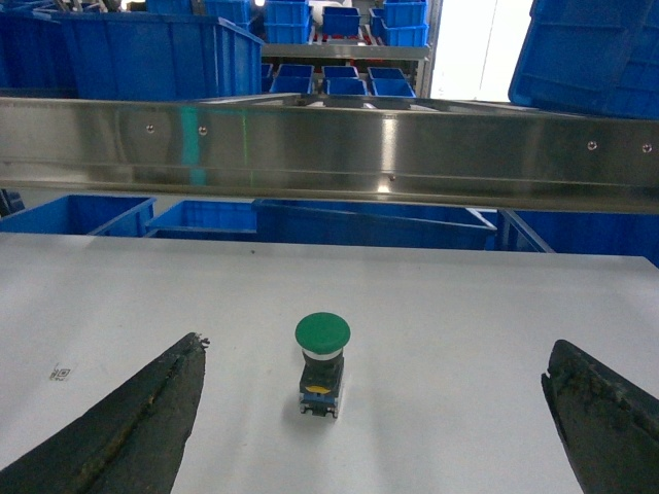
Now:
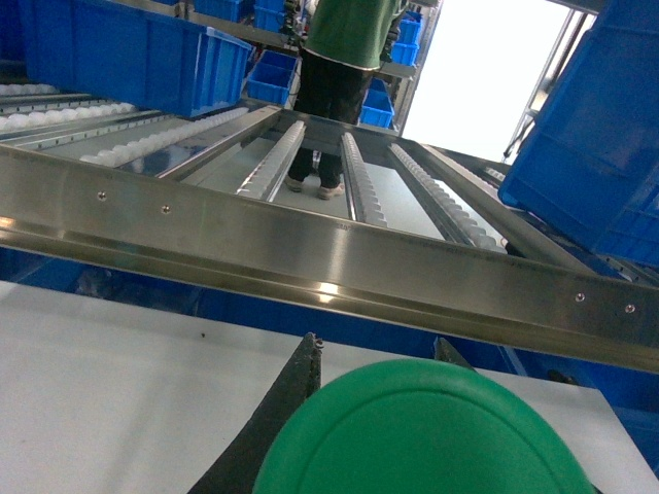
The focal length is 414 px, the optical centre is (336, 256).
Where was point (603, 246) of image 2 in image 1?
[615, 106]
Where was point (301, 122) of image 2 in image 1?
[321, 102]
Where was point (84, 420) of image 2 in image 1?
[164, 311]
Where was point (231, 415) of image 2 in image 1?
[284, 299]
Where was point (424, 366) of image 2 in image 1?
on the gripper
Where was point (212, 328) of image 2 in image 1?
[261, 247]
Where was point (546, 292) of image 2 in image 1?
[556, 145]
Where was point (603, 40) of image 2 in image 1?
out of view
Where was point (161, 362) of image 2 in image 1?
[220, 271]
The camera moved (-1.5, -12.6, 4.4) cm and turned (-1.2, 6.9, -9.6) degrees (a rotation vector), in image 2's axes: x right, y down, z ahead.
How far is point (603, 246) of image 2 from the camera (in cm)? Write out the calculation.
Same point in image 1: (615, 106)
Lens distortion: small
With the camera's turn undone = (615, 106) rotated by (1.2, -6.9, 9.6) degrees = (569, 149)
Disparity in y = 149 - 246 = -97 px
Pixels from centre = 149 - 256 = -107 px
Depth = (focal length * move down - pixels from centre * move ahead) / disparity = (414 * (-12.6) - (-107) * 4.4) / (-97) = (-5216.4 - (-470.8)) / (-97) = -4745.6 / (-97) = 48.9 cm
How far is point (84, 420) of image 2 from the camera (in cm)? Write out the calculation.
Same point in image 1: (164, 311)
Lens distortion: small
With the camera's turn undone = (164, 311) rotated by (1.2, -6.9, 9.6) degrees = (96, 270)
Disparity in y = 270 - 420 = -150 px
Pixels from centre = 270 - 256 = 14 px
Depth = (focal length * move down - pixels from centre * move ahead) / disparity = (414 * (-12.6) - 14 * 4.4) / (-150) = (-5216.4 - 61.6) / (-150) = -5278 / (-150) = 35.2 cm
